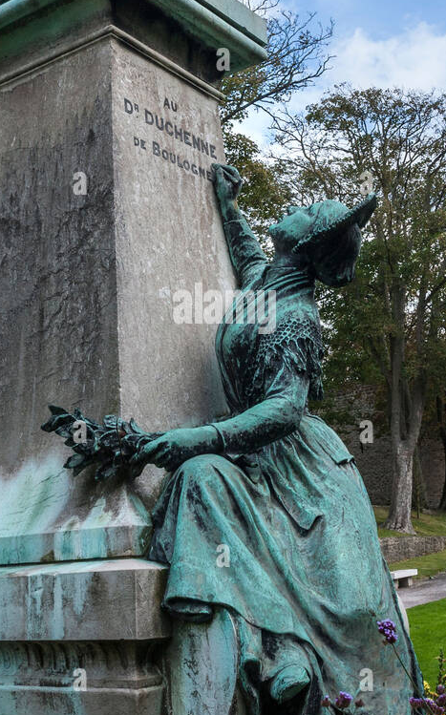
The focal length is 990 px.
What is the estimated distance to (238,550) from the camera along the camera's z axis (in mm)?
2801

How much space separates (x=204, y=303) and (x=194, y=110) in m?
0.79

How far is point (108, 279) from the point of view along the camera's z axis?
10.5ft

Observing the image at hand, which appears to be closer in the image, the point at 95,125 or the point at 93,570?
the point at 93,570

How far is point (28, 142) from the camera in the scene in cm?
369

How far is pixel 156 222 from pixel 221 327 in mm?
455

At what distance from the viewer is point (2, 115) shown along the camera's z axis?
3845 millimetres

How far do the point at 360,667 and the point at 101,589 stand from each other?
83 centimetres

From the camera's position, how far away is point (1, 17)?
368 centimetres

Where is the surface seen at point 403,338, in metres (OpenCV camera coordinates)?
(4.92, -0.52, 27.07)

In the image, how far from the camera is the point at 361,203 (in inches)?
135

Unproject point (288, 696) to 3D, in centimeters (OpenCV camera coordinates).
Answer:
(17, 89, 260)

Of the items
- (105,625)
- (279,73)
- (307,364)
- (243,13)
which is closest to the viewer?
(105,625)

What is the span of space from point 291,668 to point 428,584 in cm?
1625

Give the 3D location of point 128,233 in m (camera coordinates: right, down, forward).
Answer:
(-0.31, -0.41, 3.28)

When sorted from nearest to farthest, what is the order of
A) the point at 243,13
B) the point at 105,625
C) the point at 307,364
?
1. the point at 105,625
2. the point at 307,364
3. the point at 243,13

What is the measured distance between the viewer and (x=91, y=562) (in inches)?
112

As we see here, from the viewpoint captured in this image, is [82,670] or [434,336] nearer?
[82,670]

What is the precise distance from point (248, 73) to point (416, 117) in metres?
7.38

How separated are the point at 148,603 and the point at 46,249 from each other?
140cm

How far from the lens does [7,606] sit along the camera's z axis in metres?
2.89

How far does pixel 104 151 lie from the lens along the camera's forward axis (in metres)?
3.36
